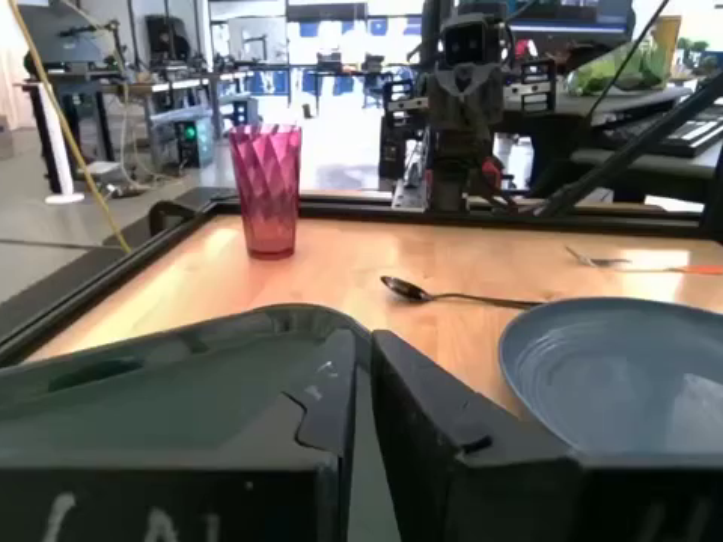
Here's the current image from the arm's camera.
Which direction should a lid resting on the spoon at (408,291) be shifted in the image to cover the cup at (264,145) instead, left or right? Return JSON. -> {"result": "left"}
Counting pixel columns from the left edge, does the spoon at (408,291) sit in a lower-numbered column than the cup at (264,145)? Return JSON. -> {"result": "no"}
